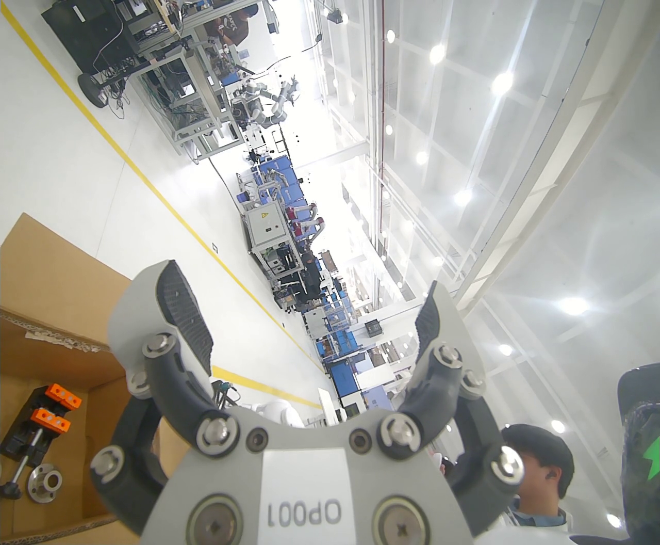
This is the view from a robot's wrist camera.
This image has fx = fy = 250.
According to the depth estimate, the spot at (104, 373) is 1.4ft from the camera.
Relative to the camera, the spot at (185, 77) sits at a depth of 10.6ft.
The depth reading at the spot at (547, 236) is 11.7ft.
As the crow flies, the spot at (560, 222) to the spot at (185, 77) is 18.5ft.
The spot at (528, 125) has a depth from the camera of 10.3ft.
